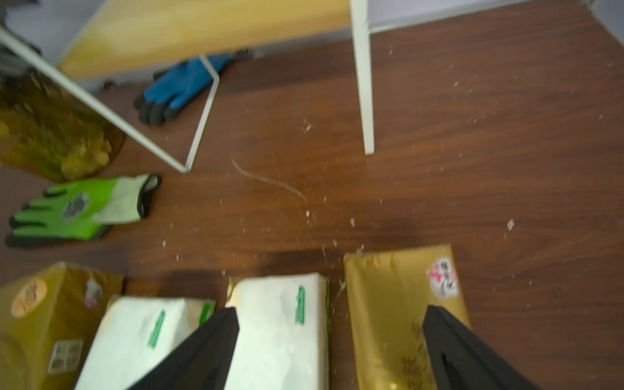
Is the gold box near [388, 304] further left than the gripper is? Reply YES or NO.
NO.
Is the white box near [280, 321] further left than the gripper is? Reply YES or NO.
YES.
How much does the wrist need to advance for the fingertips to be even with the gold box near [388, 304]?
4.4 centimeters.
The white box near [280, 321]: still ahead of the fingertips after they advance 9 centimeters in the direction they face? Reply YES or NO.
NO.
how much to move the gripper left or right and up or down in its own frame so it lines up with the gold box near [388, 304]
4.2 centimeters to the right; 4.3 centimeters down.
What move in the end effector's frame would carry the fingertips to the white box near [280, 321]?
3.8 centimeters to the left; 7.8 centimeters down; 5.5 centimeters forward.
